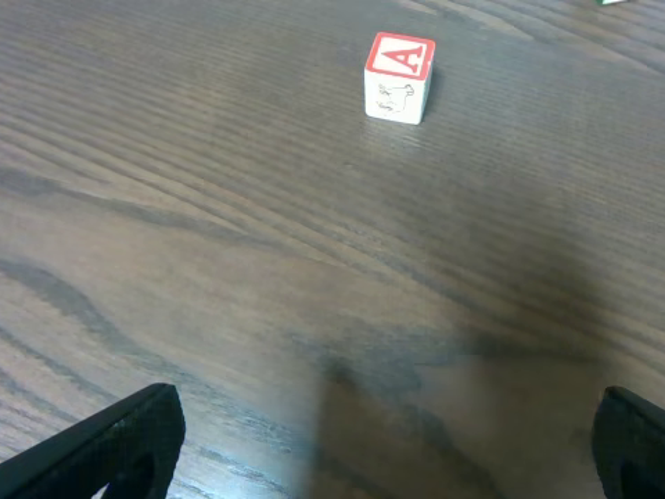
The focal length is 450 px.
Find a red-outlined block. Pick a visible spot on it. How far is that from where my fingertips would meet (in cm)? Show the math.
Where the fingertips would meet: pixel (380, 409), depth: about 9.5 cm
Red-outlined block: pixel (401, 56), depth: about 22.1 cm
Ahead = object depth - fingertip depth = 22.1 - 9.5 = 12.6 cm
Right of the fingertips: about 0.9 cm
Down from the fingertips: about -12.9 cm
Total distance = sqrt(ahead^2 + right^2 + down^2) = sqrt(12.6^2 + 0.9^2 + (-12.9)^2) = 18.1 cm
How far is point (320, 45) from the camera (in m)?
0.266
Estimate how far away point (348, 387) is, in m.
0.179
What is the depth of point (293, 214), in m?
0.214
